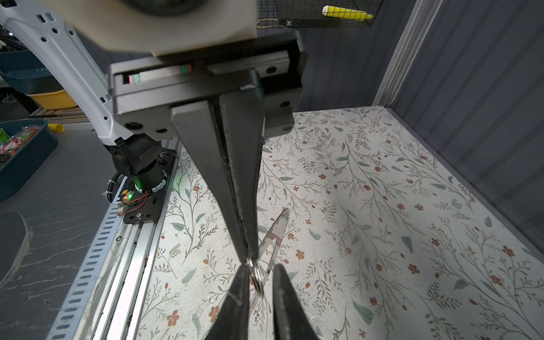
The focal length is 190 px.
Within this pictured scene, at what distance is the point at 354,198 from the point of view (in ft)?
1.44

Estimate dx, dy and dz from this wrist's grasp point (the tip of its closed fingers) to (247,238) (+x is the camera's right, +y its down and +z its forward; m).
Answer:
(-0.006, -0.016, 0.002)

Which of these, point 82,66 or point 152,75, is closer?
point 152,75

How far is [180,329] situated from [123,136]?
0.31 meters

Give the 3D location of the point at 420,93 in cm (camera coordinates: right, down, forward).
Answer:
(49.9, -21.3, 59.6)

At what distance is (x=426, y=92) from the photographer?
0.58m

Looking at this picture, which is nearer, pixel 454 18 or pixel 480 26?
pixel 480 26

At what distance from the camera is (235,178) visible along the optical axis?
3.65 inches

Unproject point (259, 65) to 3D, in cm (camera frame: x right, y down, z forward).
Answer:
(-0.1, -4.8, 9.7)

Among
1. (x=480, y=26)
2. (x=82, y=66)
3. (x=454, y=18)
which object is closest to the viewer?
(x=82, y=66)

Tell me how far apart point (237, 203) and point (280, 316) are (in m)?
0.05

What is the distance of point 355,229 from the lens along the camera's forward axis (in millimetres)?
389

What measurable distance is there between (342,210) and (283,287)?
0.39 metres

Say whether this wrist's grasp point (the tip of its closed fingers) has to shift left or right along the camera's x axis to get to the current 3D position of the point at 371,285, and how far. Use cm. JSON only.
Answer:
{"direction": "right", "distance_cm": 18.6}

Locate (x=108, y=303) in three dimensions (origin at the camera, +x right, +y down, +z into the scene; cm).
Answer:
(-24.9, 21.0, 31.0)

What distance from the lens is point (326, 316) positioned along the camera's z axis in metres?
0.30

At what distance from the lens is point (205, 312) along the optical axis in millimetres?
300

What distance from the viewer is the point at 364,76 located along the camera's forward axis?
0.67 meters

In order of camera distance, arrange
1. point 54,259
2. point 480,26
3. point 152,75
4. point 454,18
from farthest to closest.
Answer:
1. point 454,18
2. point 480,26
3. point 54,259
4. point 152,75

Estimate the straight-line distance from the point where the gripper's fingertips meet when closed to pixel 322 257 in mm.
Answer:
304

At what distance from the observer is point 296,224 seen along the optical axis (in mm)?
398

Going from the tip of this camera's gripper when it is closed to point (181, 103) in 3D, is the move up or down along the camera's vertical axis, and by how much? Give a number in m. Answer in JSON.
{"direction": "up", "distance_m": 0.078}

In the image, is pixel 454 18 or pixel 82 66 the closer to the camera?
pixel 82 66

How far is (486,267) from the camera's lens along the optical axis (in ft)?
1.11

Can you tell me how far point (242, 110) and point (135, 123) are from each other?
0.180 feet

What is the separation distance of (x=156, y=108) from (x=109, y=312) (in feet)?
1.24

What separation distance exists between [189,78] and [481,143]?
670mm
